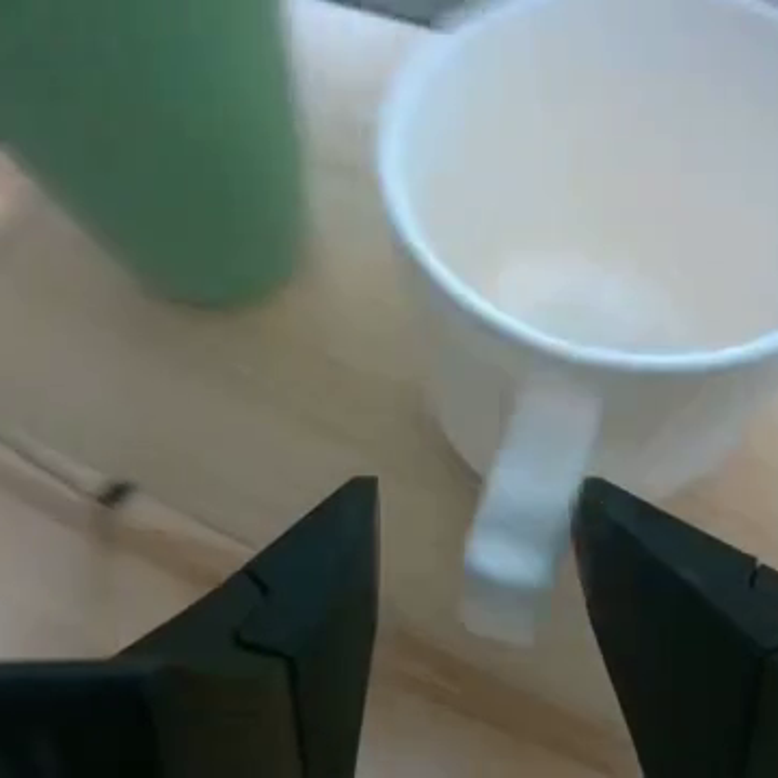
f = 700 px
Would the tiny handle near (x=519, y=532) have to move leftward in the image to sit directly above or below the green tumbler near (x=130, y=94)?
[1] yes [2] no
[1] yes
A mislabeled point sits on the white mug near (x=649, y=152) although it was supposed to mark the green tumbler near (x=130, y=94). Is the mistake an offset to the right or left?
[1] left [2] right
[2] right
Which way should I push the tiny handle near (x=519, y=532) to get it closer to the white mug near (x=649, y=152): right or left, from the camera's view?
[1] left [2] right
[2] right
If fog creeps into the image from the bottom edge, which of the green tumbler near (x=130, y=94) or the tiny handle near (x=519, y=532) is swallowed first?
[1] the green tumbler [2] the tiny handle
[2] the tiny handle
